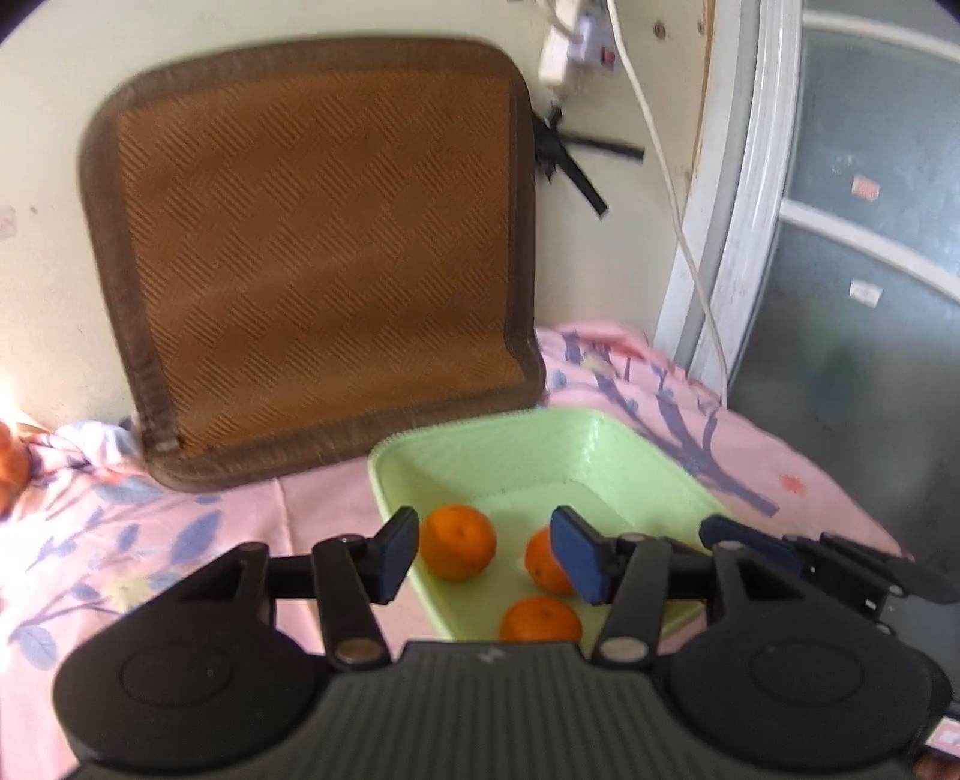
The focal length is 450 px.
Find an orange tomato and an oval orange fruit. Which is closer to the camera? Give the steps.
Orange tomato: at (458, 537), depth ≈ 22.4 cm
Oval orange fruit: at (541, 618), depth ≈ 18.2 cm
Compare the depths: 18.2 < 22.4
Answer: oval orange fruit
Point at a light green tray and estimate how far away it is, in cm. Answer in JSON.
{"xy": [511, 467], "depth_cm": 30.0}
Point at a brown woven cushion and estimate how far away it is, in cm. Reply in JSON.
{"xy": [311, 220], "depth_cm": 30.2}
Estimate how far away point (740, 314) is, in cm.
49.8
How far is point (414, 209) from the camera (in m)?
0.338
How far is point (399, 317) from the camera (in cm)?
38.0
